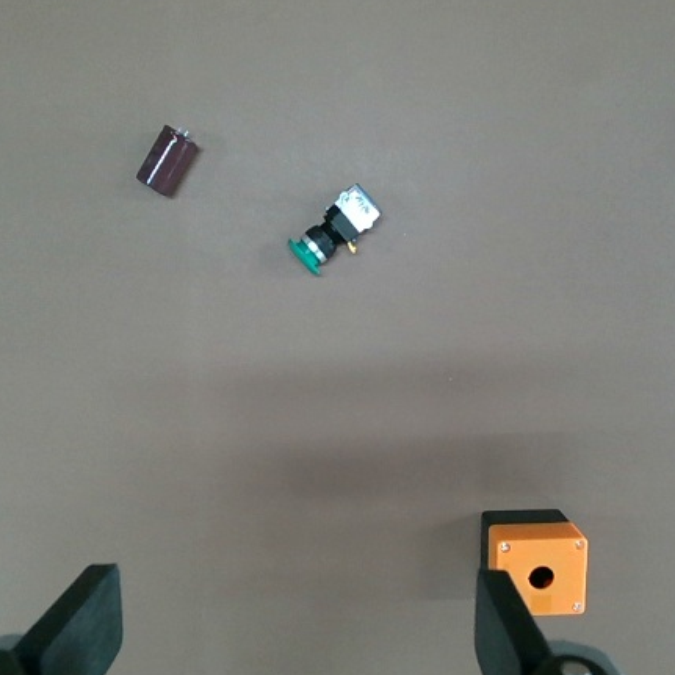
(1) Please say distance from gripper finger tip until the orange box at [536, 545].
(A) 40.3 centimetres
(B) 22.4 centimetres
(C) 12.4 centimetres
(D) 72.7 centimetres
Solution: (A)
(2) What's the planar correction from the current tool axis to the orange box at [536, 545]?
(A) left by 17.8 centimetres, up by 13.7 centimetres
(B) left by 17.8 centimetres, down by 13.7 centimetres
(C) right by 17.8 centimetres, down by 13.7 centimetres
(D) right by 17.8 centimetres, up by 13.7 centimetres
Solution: (C)
